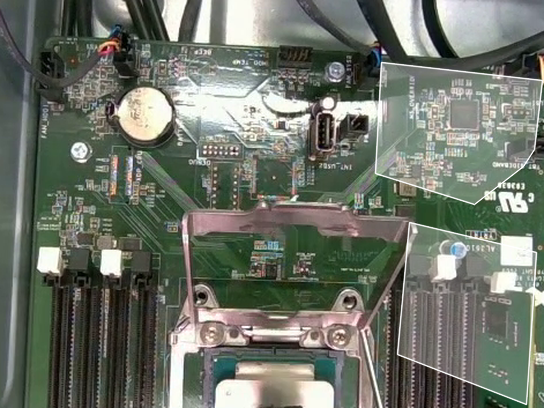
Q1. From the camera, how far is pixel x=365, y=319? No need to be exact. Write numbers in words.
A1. One hundred fifty-five millimetres

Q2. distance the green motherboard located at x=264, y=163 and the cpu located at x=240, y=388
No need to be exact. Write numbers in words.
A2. Eighty-three millimetres

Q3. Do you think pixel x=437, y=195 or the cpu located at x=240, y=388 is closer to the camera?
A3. The cpu located at x=240, y=388

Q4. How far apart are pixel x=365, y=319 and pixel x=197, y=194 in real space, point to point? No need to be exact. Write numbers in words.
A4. Seventy-five millimetres

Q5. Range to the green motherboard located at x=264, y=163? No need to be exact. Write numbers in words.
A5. One hundred seventy-five millimetres

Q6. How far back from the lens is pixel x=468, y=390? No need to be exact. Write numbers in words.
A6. One hundred sixty-nine millimetres

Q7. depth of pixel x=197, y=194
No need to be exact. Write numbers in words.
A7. One hundred seventy-two millimetres

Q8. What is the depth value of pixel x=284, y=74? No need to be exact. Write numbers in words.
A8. One hundred eighty millimetres

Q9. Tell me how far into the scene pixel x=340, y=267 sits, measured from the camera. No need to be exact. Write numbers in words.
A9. One hundred seventy-four millimetres

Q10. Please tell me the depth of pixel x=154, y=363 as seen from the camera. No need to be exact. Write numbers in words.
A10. One hundred sixty-two millimetres

